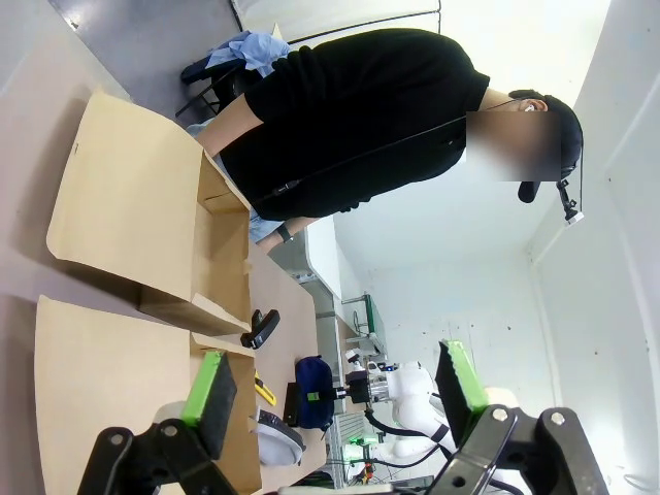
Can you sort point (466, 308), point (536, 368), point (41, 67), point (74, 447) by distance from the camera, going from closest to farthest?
1. point (74, 447)
2. point (41, 67)
3. point (536, 368)
4. point (466, 308)

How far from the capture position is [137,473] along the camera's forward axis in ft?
0.27

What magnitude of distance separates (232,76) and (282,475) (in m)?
2.06

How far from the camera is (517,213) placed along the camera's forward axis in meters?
3.48

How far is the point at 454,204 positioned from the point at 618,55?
2080mm

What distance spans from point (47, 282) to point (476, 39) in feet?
11.10

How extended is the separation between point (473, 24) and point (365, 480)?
3.59 meters

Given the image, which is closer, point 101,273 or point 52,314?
point 52,314

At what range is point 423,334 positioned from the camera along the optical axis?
3.85 m

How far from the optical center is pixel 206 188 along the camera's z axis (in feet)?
2.00

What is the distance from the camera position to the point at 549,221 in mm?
3389

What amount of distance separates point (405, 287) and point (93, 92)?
4.00 meters

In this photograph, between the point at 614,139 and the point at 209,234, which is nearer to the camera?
the point at 209,234

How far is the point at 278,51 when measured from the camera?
2.18 m

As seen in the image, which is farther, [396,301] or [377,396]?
[396,301]

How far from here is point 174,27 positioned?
198.5 cm

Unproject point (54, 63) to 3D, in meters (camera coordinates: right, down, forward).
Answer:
(-0.333, -0.229, 0.321)

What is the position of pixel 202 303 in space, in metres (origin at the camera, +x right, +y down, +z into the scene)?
(-0.161, 0.064, 0.453)

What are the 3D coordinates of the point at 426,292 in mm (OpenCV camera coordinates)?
(1077, 438, 4060)

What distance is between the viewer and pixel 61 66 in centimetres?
33.3

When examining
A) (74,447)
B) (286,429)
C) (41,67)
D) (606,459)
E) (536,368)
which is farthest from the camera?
(536,368)

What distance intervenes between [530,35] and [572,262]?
2.07 m

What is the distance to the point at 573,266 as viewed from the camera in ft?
9.62
